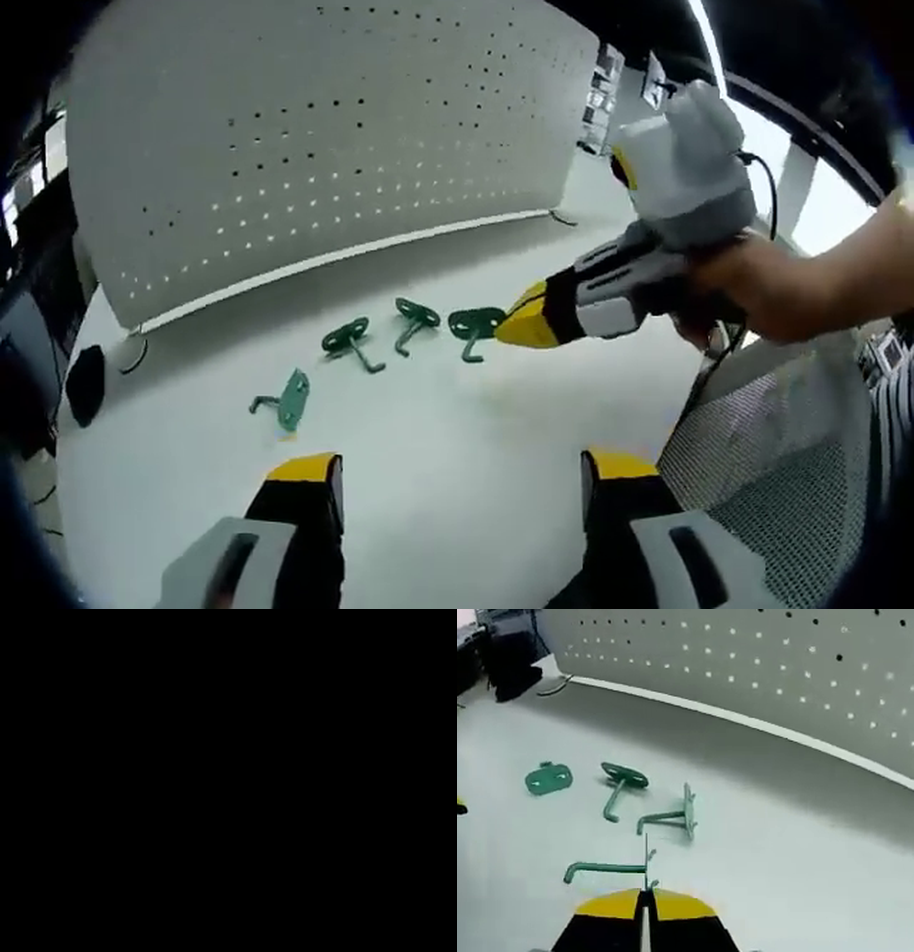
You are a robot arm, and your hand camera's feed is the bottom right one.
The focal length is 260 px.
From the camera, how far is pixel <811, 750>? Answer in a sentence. The depth of pixel <811, 750> is 254 mm.
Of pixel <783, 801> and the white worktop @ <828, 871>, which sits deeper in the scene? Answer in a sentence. Between pixel <783, 801> and the white worktop @ <828, 871>, the one lying at greater depth is pixel <783, 801>.
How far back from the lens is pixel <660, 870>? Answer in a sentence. Measured from the camera, pixel <660, 870> is 174 mm away.
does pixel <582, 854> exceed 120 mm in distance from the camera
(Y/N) Y
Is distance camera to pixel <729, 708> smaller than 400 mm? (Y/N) Y
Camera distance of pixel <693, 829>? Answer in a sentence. The depth of pixel <693, 829> is 187 mm.
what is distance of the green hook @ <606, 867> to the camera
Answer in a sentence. The green hook @ <606, 867> has a depth from the camera of 174 mm.
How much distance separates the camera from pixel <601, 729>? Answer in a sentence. Pixel <601, 729> lies at roughly 284 mm from the camera.
